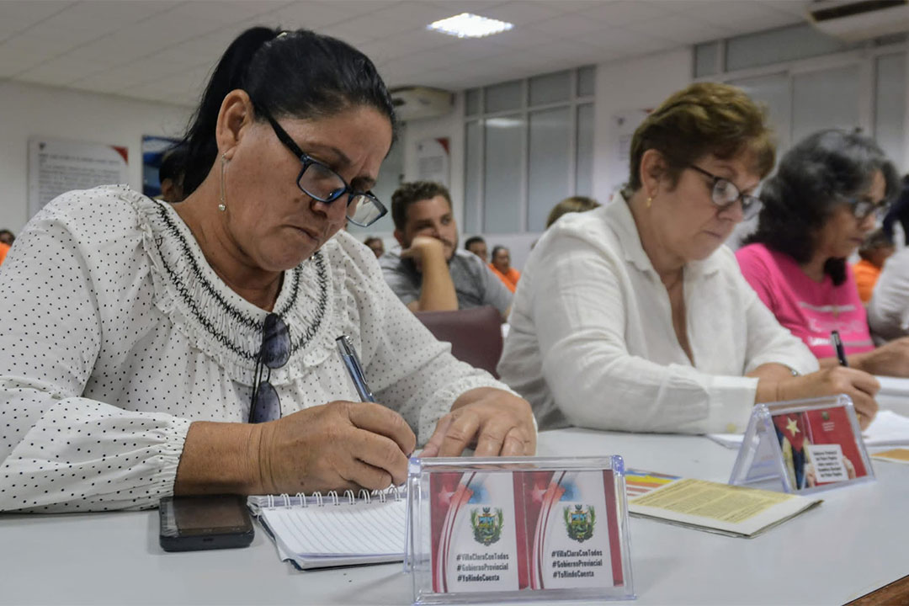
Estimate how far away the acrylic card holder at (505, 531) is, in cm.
69.6
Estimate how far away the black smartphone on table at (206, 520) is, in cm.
81.3
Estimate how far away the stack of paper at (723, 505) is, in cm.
98.1
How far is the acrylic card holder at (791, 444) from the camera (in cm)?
111.8
